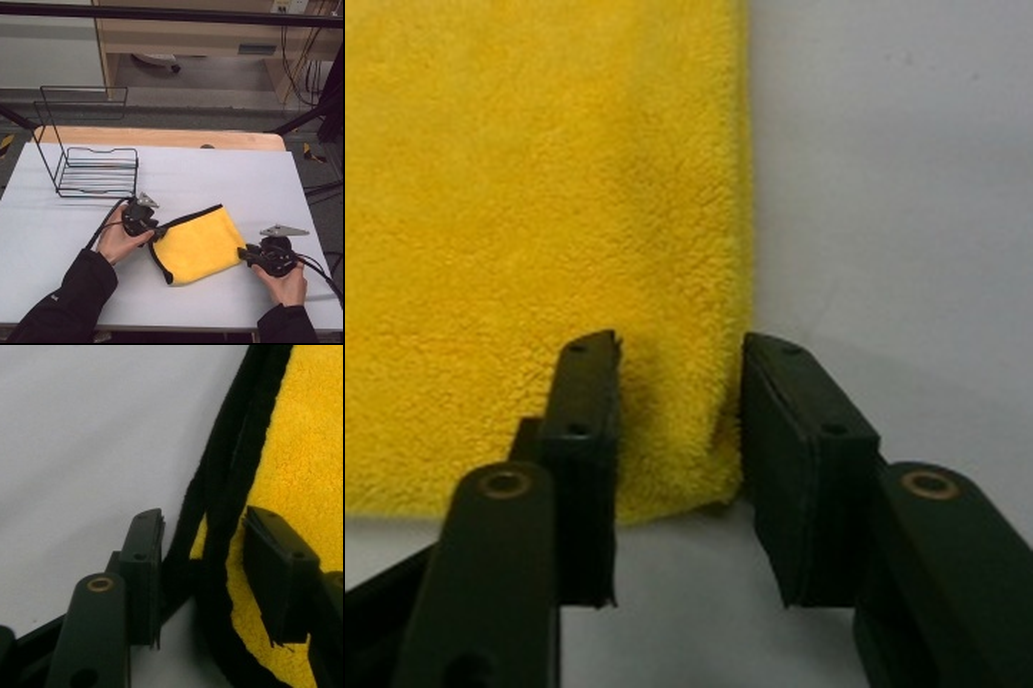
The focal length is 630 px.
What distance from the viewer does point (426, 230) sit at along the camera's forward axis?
128mm

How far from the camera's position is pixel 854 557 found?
0.074 meters

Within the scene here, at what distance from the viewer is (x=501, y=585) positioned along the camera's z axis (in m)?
0.053

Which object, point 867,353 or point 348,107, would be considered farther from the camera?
point 348,107

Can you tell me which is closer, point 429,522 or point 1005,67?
point 429,522

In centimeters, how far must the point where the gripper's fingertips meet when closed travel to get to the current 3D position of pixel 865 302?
4.1

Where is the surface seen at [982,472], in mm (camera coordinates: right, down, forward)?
(48, 21, 109)

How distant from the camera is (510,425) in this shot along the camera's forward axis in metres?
0.099

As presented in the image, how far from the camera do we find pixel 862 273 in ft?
0.417

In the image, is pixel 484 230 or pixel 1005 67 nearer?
pixel 484 230

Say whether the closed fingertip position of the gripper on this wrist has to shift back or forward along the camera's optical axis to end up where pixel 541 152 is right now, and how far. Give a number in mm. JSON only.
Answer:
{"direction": "forward", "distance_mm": 22}

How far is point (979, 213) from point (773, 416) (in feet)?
0.252

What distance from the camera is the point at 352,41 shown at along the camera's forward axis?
160 mm

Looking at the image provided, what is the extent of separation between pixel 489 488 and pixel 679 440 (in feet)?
0.115

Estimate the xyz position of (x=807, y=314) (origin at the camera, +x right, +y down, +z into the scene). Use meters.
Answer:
(0.023, -0.006, 0.125)

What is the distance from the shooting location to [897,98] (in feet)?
0.478

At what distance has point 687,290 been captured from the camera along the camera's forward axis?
105 mm

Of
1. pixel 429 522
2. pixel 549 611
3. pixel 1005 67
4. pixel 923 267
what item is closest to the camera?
pixel 549 611

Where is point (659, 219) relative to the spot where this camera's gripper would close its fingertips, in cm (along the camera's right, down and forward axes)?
(-0.3, -2.9, 0.2)

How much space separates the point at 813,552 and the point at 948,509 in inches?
0.63

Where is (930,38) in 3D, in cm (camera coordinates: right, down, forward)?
(5.7, -7.2, 15.3)

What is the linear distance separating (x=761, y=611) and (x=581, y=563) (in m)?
0.050

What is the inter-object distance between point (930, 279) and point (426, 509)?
3.97 inches

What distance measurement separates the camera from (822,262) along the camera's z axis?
0.129m

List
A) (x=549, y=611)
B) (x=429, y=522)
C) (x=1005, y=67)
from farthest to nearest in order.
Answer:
(x=1005, y=67), (x=429, y=522), (x=549, y=611)

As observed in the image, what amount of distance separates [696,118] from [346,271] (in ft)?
0.260

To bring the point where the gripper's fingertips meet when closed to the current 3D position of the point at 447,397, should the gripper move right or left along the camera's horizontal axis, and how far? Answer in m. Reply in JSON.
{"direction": "left", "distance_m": 0.039}
